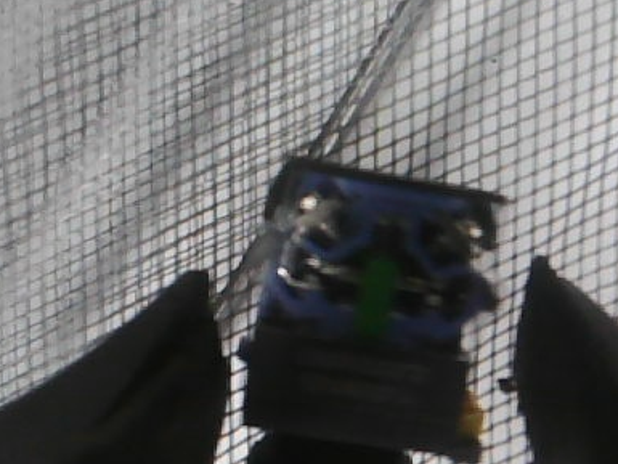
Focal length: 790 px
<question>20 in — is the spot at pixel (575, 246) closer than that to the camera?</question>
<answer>Yep.</answer>
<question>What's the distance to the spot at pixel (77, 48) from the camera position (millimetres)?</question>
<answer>231 mm.</answer>
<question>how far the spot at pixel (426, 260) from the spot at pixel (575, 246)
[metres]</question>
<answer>0.129 m.</answer>
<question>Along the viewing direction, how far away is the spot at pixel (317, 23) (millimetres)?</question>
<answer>228 mm.</answer>
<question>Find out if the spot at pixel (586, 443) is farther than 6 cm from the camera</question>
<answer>Yep.</answer>
